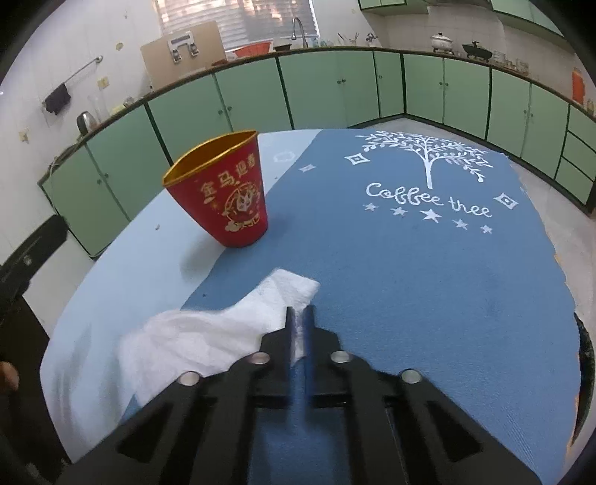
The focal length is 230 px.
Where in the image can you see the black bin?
(586,358)

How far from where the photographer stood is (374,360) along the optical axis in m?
0.11

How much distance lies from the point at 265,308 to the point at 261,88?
1.57 meters

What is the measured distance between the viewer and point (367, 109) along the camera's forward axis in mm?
1687

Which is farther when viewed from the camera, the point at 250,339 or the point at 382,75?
the point at 382,75

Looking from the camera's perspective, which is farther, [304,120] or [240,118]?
[304,120]

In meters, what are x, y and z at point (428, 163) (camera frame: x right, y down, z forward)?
(0.162, -0.112, 0.235)

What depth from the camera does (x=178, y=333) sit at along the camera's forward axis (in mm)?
131

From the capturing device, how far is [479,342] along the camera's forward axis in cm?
9.9

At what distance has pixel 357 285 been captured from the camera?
0.15m

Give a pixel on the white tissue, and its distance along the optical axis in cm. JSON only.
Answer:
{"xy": [209, 336], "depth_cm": 12.7}

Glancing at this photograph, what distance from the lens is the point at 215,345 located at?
123 millimetres

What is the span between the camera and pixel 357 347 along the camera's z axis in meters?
0.12

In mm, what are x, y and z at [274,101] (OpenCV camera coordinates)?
(-162, -1048, 1312)

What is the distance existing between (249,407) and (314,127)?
1838 millimetres

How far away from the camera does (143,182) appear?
1170mm

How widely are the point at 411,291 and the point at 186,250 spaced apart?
0.20m

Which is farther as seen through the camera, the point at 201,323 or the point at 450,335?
the point at 201,323

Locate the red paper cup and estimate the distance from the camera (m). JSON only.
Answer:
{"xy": [224, 202], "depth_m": 0.160}

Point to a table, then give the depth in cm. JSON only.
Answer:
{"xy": [428, 284], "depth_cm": 13.6}

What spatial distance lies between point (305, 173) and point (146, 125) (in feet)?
4.39
